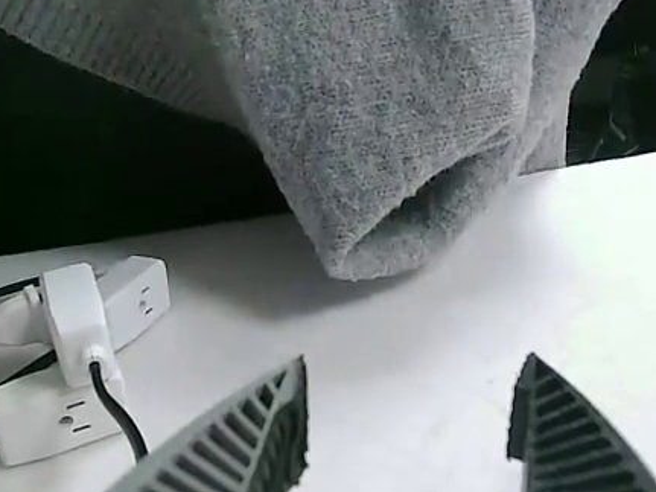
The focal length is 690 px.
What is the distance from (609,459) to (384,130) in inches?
9.38

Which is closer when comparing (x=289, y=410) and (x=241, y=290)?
(x=289, y=410)

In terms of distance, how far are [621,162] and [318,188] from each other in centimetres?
31.8

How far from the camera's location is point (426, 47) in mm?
315

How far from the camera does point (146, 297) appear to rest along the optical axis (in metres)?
0.341

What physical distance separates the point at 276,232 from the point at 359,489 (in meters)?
0.206

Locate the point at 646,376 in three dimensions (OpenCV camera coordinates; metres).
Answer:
(0.148, 0.061, 0.318)

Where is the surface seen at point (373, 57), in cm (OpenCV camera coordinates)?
(2.1, -8.6, 31.3)

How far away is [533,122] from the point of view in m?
0.385

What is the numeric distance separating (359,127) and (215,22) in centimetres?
8.0

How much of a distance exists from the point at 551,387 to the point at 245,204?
1.252ft

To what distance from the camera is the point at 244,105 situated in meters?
0.325

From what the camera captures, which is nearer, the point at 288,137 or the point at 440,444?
the point at 440,444

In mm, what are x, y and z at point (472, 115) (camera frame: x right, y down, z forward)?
(67, -61, 319)

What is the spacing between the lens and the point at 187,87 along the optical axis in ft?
1.324

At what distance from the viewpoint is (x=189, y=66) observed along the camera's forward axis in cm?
38.6

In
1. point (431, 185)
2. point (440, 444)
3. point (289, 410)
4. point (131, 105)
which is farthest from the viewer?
point (131, 105)

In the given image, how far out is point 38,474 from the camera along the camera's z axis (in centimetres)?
26.8

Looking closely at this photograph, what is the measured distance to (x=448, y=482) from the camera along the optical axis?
26.5 cm

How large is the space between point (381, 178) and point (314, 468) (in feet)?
0.428

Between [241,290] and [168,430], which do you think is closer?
[168,430]

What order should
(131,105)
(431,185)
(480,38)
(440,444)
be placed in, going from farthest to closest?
(131,105)
(431,185)
(480,38)
(440,444)

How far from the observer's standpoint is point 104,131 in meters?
0.422
